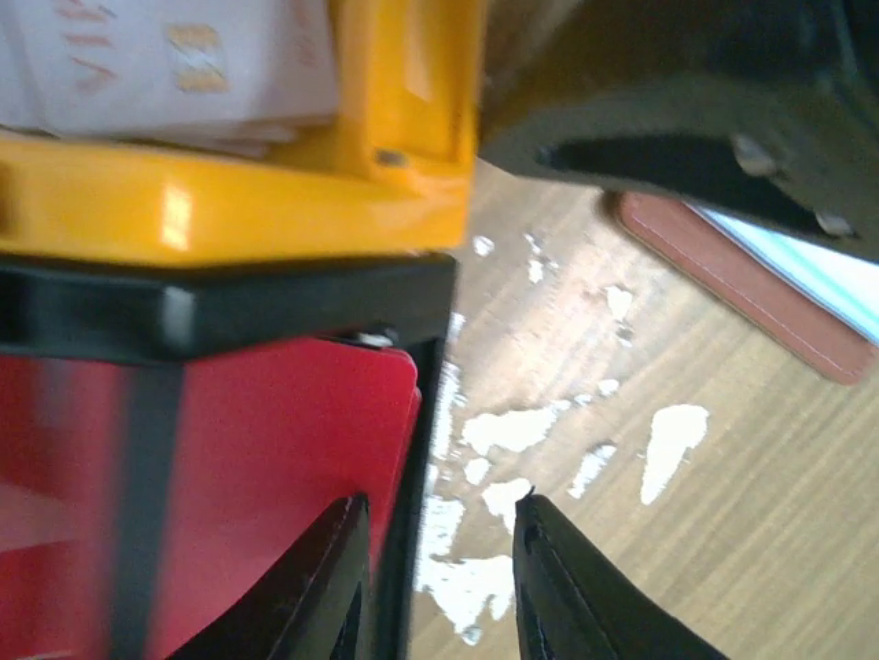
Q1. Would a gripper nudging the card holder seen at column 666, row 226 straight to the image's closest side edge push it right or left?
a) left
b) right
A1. b) right

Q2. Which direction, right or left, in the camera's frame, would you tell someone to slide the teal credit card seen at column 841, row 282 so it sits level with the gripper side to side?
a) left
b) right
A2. a) left

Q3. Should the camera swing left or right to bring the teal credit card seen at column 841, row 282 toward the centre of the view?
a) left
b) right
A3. b) right

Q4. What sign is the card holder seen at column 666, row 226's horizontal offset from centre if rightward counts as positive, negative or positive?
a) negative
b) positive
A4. b) positive

